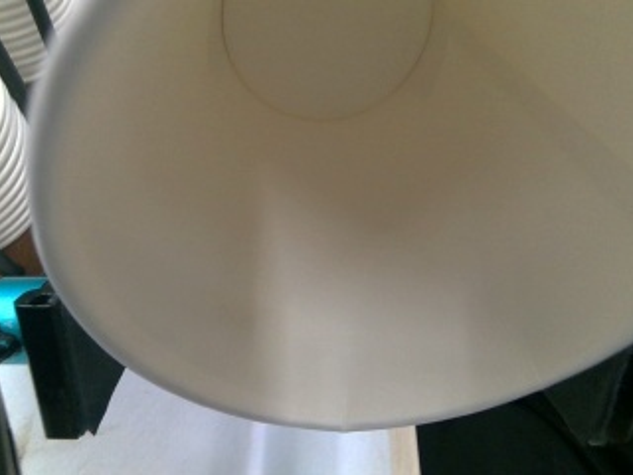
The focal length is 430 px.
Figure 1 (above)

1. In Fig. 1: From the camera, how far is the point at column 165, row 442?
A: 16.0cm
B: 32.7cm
A
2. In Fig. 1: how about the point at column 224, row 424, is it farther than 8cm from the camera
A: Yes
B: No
A
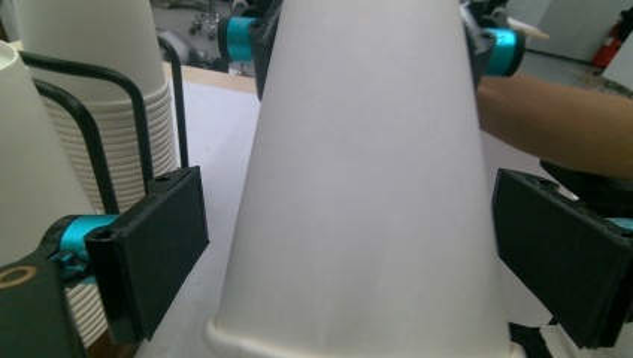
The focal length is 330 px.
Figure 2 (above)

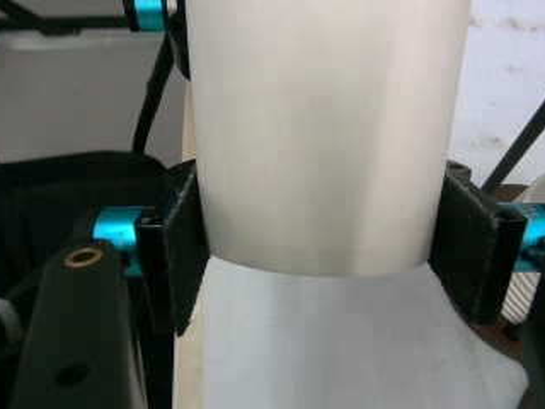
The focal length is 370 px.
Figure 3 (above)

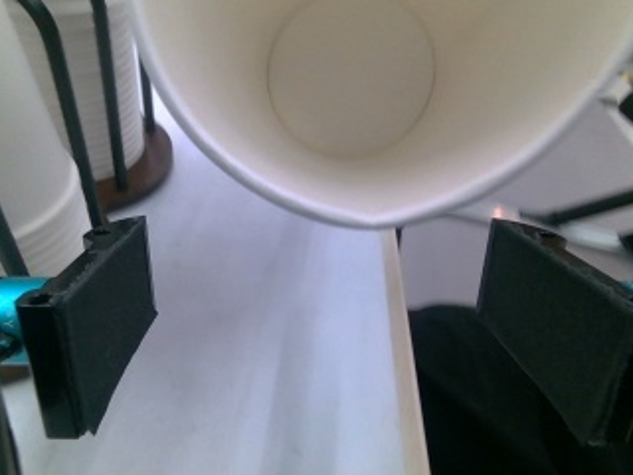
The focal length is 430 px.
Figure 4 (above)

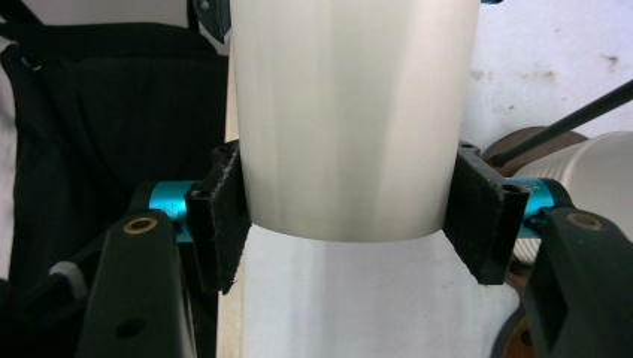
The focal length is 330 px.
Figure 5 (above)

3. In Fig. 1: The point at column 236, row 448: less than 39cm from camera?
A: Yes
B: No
A
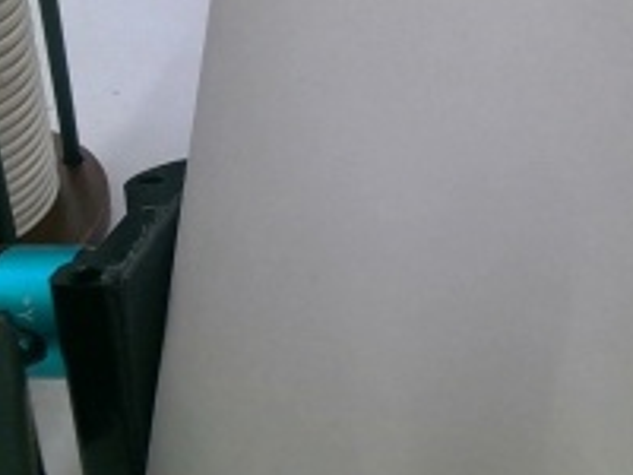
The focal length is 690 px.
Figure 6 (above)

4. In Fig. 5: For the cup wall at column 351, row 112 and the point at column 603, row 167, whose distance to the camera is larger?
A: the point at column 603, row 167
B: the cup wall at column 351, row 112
A
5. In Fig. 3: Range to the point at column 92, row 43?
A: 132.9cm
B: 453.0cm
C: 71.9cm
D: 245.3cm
A
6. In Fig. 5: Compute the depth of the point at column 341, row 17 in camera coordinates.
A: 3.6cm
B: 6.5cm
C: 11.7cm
B
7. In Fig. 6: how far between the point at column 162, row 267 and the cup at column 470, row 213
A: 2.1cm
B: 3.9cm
B
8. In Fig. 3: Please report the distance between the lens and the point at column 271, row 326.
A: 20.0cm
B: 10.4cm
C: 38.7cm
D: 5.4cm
A
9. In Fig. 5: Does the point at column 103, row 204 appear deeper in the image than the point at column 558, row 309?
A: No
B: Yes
B
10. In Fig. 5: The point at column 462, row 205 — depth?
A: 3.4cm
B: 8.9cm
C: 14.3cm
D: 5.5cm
B
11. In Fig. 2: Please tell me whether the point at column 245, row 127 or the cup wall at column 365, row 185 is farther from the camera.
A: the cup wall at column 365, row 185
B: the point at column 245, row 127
B
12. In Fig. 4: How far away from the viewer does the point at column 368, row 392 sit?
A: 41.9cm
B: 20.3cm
B
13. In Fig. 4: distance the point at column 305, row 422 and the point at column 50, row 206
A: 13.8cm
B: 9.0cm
A
